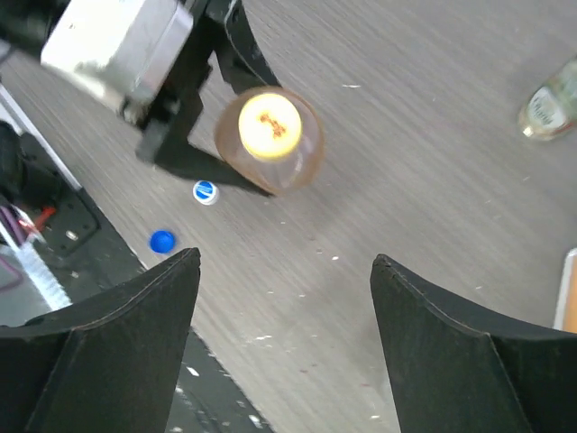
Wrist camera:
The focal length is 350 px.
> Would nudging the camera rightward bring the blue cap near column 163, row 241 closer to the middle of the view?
no
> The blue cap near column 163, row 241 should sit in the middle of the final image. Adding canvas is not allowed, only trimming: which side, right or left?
right
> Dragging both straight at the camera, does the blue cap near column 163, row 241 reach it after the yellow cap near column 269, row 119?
yes
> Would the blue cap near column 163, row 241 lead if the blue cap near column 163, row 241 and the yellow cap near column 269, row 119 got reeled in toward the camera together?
no
